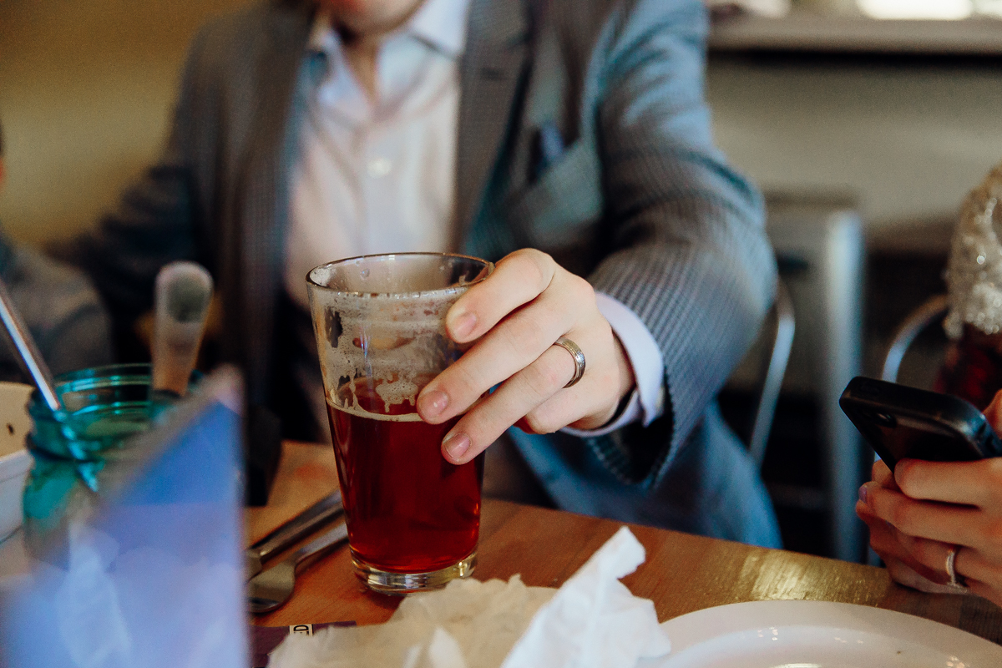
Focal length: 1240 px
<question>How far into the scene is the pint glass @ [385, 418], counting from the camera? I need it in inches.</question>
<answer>About 21.6 inches</answer>
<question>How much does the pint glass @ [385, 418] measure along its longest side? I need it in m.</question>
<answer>About 0.152 metres</answer>
